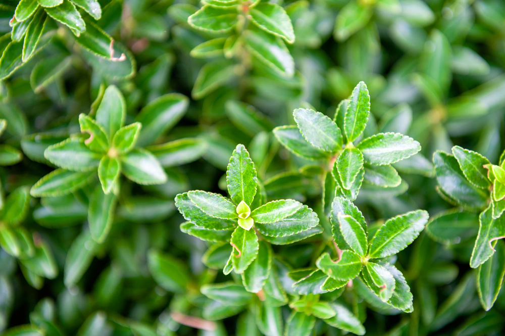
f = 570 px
Operator: So how long's the glossy leaf at pixel (388, 148)? Tell me briefly.
Robot: 20 mm, roughly.
Operator: From this photo, how wide is the rosette of leaves at pixel (100, 161)? Answer in a sentence.
Robot: My estimate is 53 mm.
Operator: How far does the green leaf at pixel (61, 183) extend at its longest? Tell me briefly.
Robot: 26 mm end to end.
Operator: i need the depth for the glossy leaf at pixel (388, 148)
Answer in a sentence.
Robot: Its depth is about 189 mm.
Operator: How wide is the green leaf at pixel (61, 183) where the fingers would close on it? Answer in a sentence.
Robot: I'd estimate 10 mm.
Operator: How wide should I open the fingers to get around the glossy leaf at pixel (388, 148)? Tell me briefly.
Robot: Close to 10 mm.
